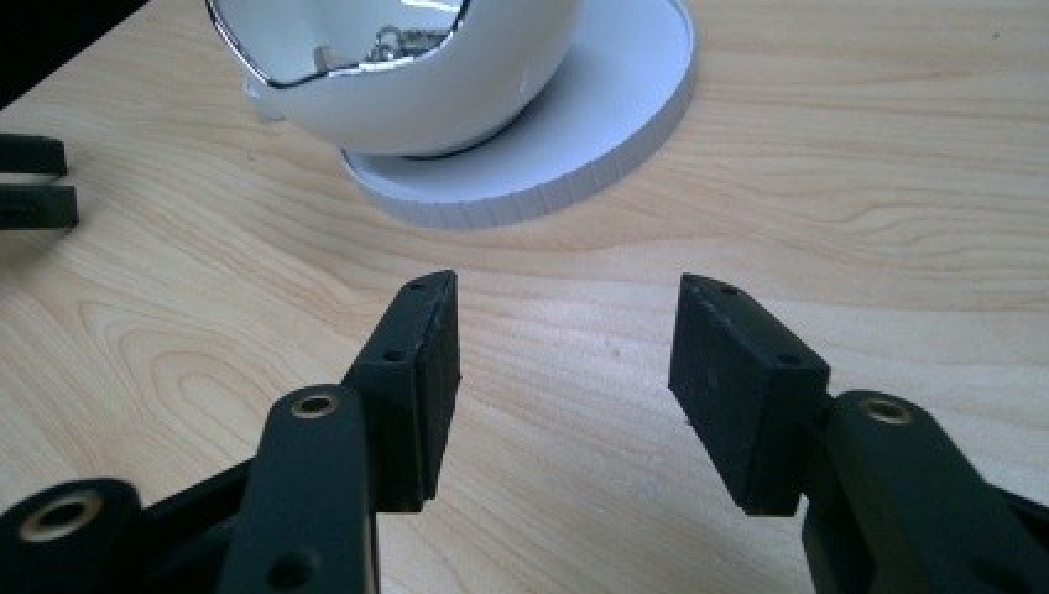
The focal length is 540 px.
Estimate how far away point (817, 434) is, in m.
0.072
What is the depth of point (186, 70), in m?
0.384
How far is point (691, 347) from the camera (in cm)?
9.8
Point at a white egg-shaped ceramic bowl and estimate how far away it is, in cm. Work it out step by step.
Pixel: (392, 92)
Edge pixels: (248, 77), (550, 77)
Span in the image = 550 - 248 = 302 px
Physical span ≈ 10.3 cm
Depth = focal length * physical span / span in the image = 540 * 10.3 / 302 = 18.4 cm
